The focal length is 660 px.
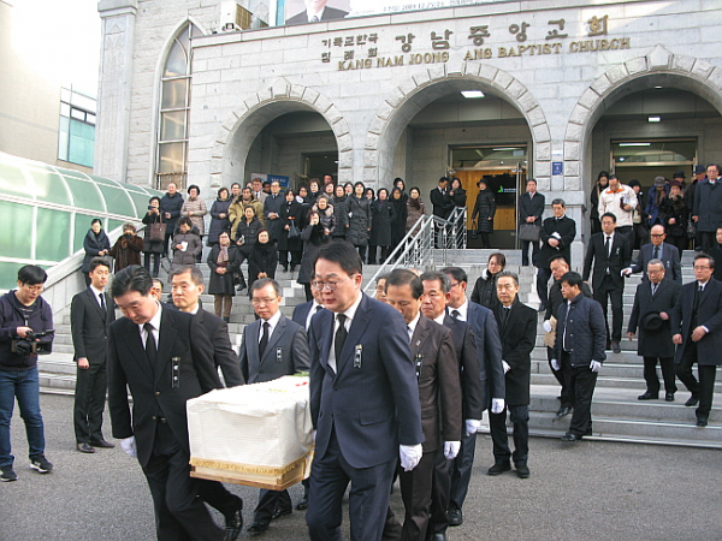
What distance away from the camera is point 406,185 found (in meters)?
20.5

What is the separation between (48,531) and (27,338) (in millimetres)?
1946

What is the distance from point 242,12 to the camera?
20703 mm

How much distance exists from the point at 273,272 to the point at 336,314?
9509 millimetres

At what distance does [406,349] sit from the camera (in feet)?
12.0

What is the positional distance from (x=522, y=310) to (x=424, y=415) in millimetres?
2803

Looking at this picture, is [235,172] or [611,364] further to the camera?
[235,172]

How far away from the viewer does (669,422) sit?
7.73 metres

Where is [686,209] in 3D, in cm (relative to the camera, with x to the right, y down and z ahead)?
(680, -127, 1378)

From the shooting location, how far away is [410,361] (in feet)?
12.0

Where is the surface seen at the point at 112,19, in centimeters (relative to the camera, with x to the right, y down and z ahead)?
(-908, -917, 2411)

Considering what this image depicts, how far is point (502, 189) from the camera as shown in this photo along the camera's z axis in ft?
67.2

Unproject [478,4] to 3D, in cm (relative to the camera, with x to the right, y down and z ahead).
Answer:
(297, -674, 1669)

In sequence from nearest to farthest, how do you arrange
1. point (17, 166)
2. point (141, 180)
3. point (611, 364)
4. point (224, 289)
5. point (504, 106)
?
point (611, 364), point (224, 289), point (17, 166), point (504, 106), point (141, 180)

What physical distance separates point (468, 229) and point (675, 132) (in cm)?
640

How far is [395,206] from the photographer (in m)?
15.1

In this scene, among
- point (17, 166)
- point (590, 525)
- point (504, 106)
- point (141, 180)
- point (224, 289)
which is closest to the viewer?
point (590, 525)

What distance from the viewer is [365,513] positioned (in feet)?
11.7

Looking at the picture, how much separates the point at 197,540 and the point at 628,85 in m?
15.3

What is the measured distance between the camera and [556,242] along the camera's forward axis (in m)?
11.2

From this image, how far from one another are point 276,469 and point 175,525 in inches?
31.6

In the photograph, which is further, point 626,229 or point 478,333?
point 626,229
